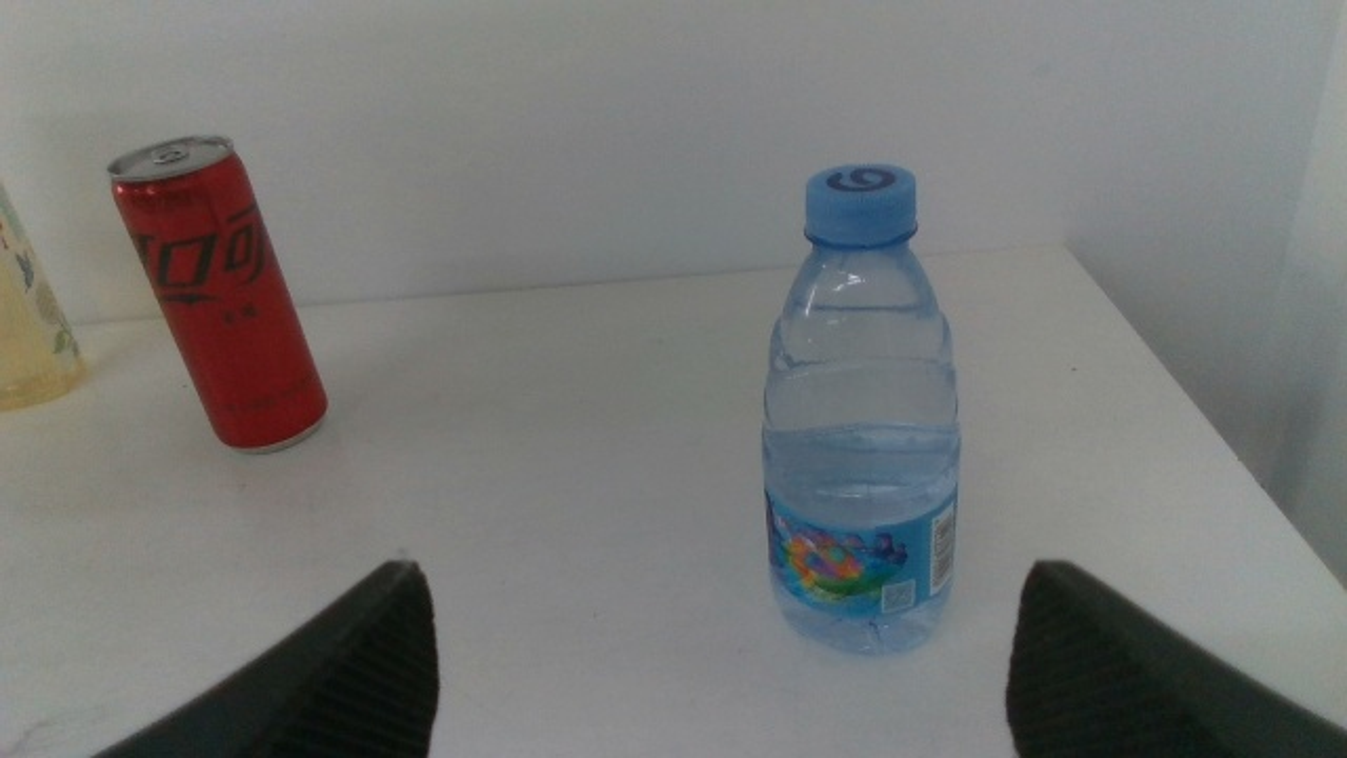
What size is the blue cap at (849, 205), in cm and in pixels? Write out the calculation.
Real size: about 2.8 cm
Opposite edges: (807, 205), (914, 205)
Size in the image = 914 - 807 = 107 px
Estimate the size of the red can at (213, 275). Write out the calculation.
Real size: about 15.5 cm
Opposite edges: (164, 144), (278, 447)
Size in the image = sqrt((278 - 164)^2 + (447 - 144)^2) = 324 px
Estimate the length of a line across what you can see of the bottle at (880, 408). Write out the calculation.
Real size: about 5.8 cm
Opposite edges: (765, 408), (956, 408)
Size in the image = 956 - 765 = 191 px
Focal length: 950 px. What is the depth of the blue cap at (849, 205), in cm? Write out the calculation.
Depth = focal length * real size / size in the image = 950 * 2.8 / 107 = 24.9 cm
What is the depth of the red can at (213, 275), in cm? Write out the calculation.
Depth = focal length * real size / size in the image = 950 * 15.5 / 324 = 45.4 cm
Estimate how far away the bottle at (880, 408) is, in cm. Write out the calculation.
Depth = focal length * real size / size in the image = 950 * 5.8 / 191 = 28.8 cm
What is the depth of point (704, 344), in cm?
54.9
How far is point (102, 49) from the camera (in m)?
0.576
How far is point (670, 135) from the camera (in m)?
0.594
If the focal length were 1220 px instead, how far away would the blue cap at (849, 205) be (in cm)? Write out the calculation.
Depth = focal length * real size / size in the image = 1220 * 2.8 / 107 = 31.9 cm
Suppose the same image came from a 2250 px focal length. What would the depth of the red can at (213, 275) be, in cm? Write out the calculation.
Depth = focal length * real size / size in the image = 2250 * 15.5 / 324 = 107.6 cm
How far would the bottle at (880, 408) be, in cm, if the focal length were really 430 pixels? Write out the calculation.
Depth = focal length * real size / size in the image = 430 * 5.8 / 191 = 13.1 cm
